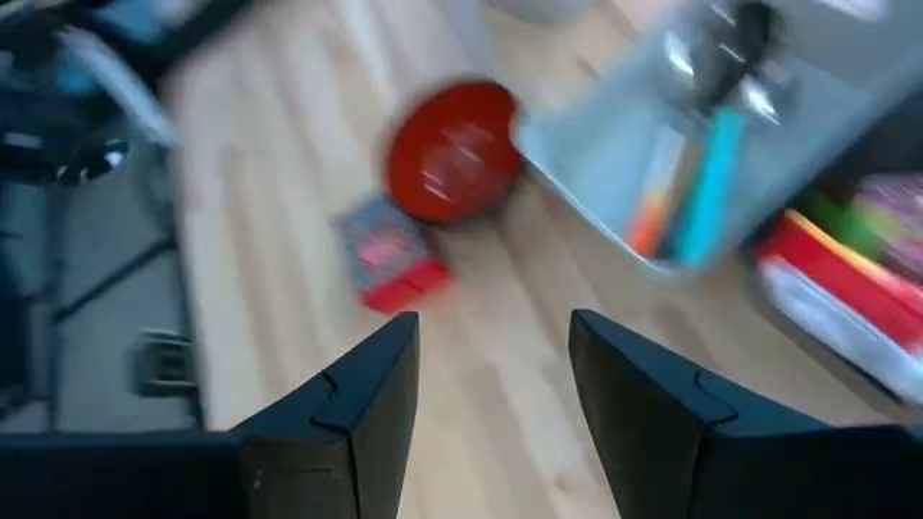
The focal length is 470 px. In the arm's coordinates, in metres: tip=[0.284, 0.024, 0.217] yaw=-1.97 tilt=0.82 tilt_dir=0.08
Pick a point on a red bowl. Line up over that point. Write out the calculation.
Red bowl: at (453, 166)
Going straight down, the gripper lands at: (633, 393)
Gap right in the picture: about -0.108 m
Gap up in the picture: about 0.171 m
Picture right, in the arm's axes = (cos(yaw), sin(yaw)) = (cos(-1.97), sin(-1.97)) = (-0.389, -0.921)
Picture up, in the arm's axes = (-sin(yaw), cos(yaw)) = (0.921, -0.389)
Move = gap right * picture right + gap up * picture up = -0.108 * (-0.389, -0.921) + 0.171 * (0.921, -0.389) = (0.200, 0.033) m
Goal = tip + move = (0.284, 0.024) + (0.200, 0.033) = (0.484, 0.057) m
Distance to move = sqrt(0.200^2 + 0.033^2) = 0.203 m
Lined up already (within 0.02 m)? 0.203 >= 0.02, so no
